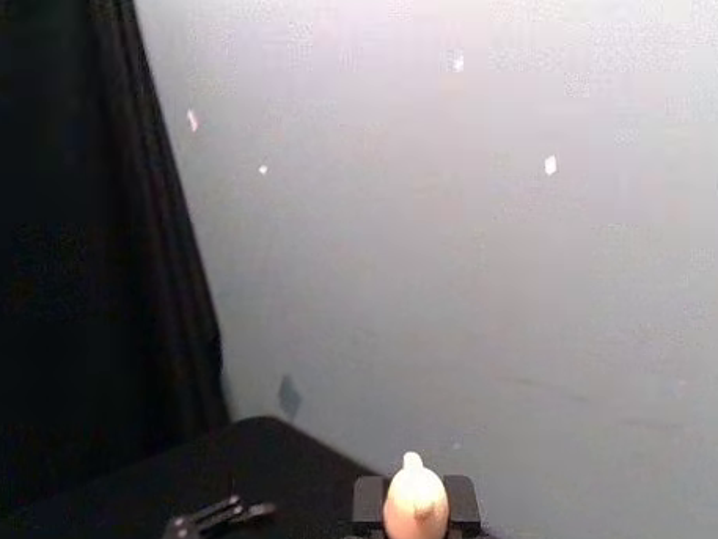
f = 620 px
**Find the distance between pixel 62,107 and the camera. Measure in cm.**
Approximately 94.2 centimeters

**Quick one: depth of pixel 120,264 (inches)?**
Approximately 39.4 inches

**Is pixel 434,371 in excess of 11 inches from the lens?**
Yes

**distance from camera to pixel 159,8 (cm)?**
Approximately 92.0 centimeters

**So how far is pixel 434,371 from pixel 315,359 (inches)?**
Approximately 9.2 inches

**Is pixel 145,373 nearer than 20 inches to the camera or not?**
No

